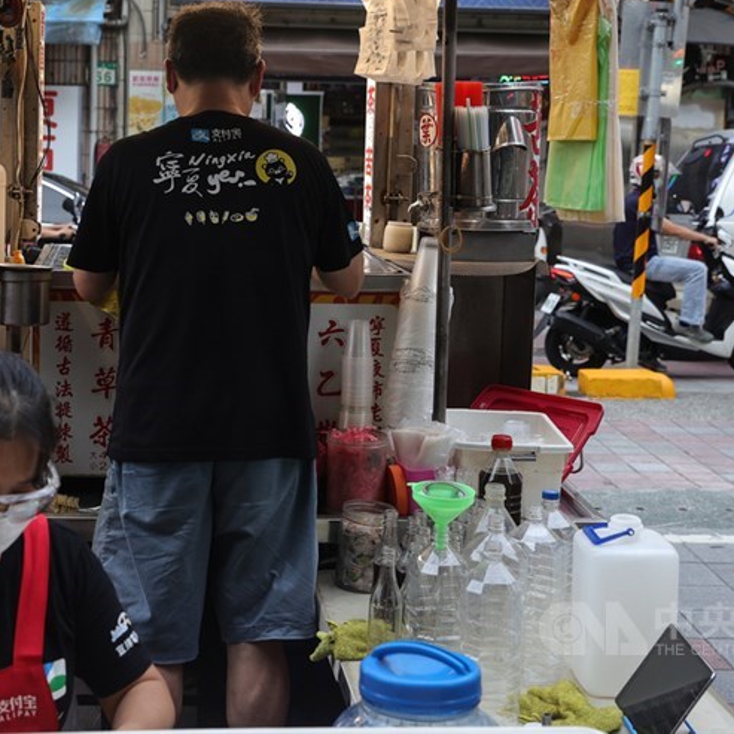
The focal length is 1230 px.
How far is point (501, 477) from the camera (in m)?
3.021
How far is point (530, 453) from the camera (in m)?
3.160
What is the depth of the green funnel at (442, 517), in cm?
261.1
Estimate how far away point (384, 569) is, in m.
2.617
